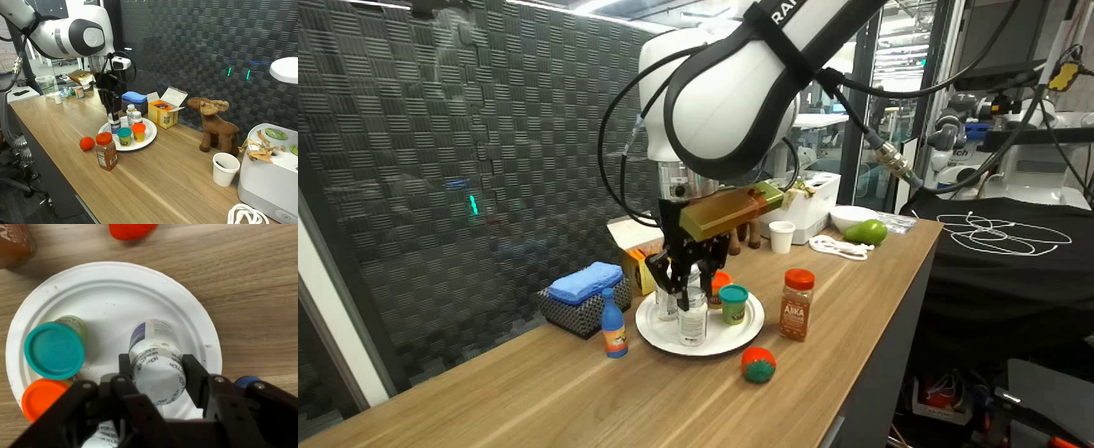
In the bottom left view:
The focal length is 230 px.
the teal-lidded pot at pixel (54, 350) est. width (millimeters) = 51
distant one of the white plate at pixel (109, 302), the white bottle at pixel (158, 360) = white plate
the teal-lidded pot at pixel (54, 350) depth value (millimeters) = 191
